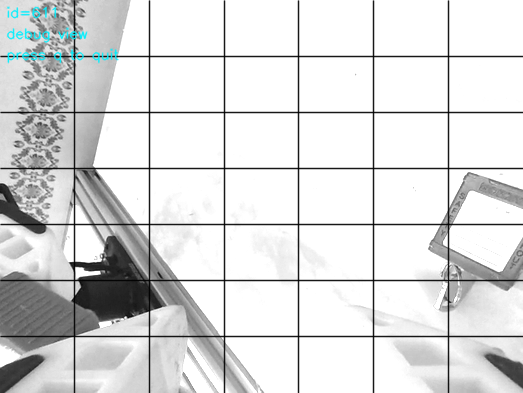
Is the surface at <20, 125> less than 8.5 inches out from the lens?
No
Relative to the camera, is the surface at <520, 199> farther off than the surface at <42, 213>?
No
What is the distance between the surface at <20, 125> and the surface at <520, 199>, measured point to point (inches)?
26.2
